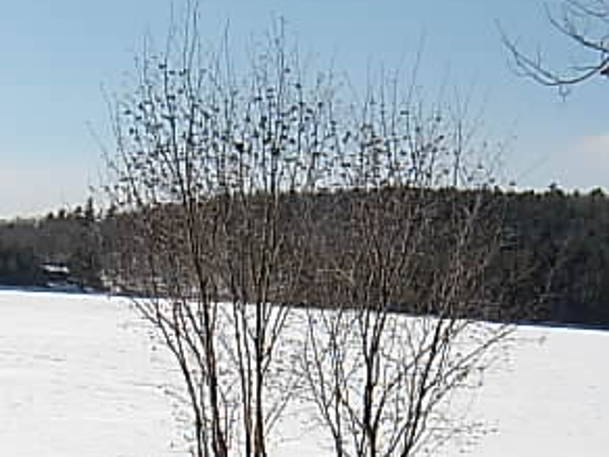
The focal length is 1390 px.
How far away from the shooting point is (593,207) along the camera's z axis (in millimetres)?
61219

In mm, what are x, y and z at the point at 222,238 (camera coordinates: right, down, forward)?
(-621, 79, 10517)

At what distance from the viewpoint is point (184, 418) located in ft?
38.5

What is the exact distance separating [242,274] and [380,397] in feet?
6.57

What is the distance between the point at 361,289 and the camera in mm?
11241

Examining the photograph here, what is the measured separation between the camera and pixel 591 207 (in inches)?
2405

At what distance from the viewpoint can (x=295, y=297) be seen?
10887mm

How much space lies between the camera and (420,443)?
12174mm

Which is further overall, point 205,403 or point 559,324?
point 559,324

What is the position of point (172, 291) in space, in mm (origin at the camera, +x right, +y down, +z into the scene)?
(-1024, 483, 10744)

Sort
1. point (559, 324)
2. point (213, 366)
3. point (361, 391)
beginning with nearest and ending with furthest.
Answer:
1. point (213, 366)
2. point (361, 391)
3. point (559, 324)

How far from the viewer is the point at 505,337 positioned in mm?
12103

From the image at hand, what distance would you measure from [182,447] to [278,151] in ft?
43.2

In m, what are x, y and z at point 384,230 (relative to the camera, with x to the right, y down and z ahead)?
(0.64, 0.02, 11.23)

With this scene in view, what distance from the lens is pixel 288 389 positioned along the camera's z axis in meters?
11.8

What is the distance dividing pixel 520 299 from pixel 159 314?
383cm

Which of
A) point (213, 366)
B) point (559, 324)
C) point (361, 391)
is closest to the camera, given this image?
point (213, 366)

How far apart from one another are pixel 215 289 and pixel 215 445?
1204mm

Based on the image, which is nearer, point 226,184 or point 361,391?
point 226,184

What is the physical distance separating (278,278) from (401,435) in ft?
5.93

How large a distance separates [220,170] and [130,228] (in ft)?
2.97

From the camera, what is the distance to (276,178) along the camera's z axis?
10701 mm

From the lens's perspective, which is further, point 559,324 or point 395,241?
point 559,324
